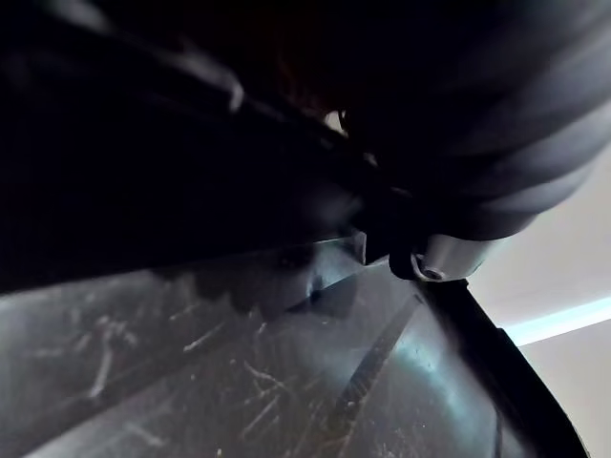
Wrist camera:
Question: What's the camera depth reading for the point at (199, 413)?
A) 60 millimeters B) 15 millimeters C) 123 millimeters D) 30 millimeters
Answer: A

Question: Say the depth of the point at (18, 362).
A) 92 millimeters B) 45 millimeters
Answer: B

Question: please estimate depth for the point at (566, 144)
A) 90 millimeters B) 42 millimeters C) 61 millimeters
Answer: C

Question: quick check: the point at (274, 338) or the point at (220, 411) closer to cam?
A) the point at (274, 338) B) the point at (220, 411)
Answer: B

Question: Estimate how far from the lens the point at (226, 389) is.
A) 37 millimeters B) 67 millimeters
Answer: B

